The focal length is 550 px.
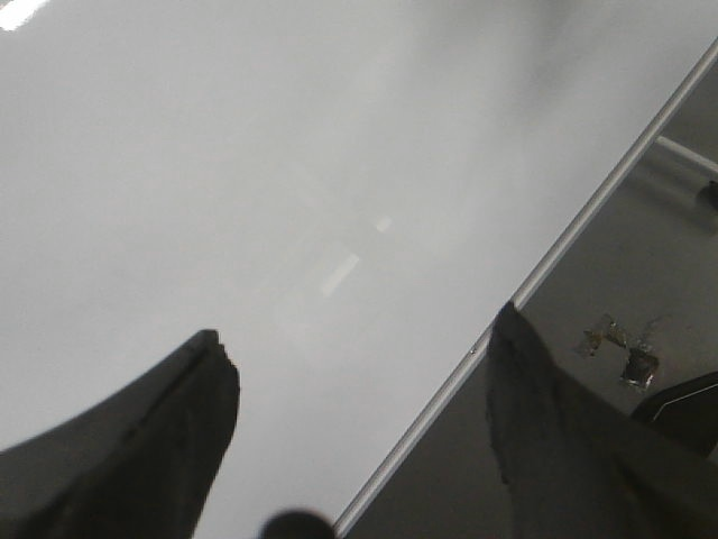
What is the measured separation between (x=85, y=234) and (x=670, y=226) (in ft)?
3.804

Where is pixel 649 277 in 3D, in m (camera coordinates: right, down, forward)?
(0.580, 0.067, 1.112)

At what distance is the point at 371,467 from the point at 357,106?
275 millimetres

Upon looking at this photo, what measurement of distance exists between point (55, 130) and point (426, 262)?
248 mm

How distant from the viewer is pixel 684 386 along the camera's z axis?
98.8cm

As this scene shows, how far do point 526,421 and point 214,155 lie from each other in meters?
0.247

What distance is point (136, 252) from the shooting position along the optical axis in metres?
0.294

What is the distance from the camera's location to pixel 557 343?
1.108 m

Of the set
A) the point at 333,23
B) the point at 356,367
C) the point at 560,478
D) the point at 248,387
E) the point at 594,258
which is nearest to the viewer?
the point at 560,478

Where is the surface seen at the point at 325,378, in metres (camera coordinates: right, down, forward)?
(-0.024, 0.094, 0.384)

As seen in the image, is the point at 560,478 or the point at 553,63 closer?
the point at 560,478

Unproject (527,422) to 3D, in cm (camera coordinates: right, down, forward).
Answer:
(2.8, 3.0, 9.4)

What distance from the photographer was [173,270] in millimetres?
307

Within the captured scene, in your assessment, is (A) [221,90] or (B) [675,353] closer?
(A) [221,90]

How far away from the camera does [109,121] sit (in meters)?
0.270

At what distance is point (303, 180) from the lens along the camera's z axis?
334 millimetres

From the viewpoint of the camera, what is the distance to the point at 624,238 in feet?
3.774

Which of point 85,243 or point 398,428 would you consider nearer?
point 85,243

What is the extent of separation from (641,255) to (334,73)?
100.5 centimetres

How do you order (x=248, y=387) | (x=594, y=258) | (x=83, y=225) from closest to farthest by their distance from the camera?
(x=83, y=225) < (x=248, y=387) < (x=594, y=258)

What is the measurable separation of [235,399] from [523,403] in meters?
0.057

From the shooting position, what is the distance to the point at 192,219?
30.5cm

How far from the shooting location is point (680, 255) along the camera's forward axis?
1115mm
